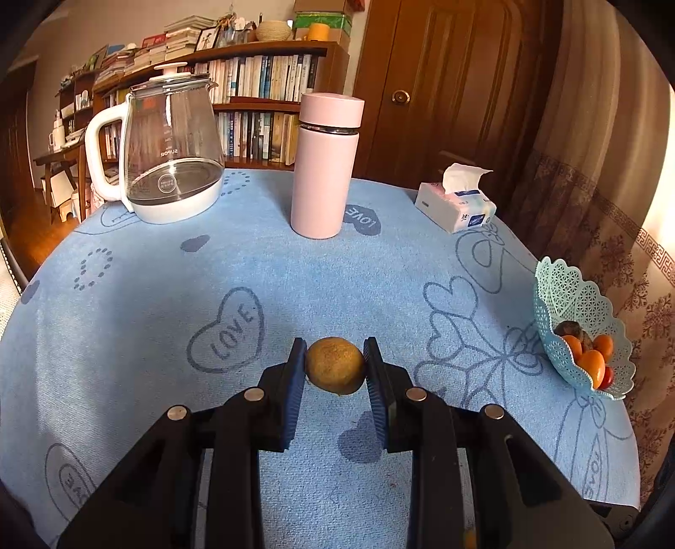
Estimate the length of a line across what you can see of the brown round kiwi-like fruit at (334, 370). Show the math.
Actual size ≈ 2.6 cm
Edge pixels: (334, 336), (334, 394)
Apparent size = 394 − 336 = 58 px
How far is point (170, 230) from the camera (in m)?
0.263
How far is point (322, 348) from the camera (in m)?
0.111
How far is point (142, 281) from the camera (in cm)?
19.9
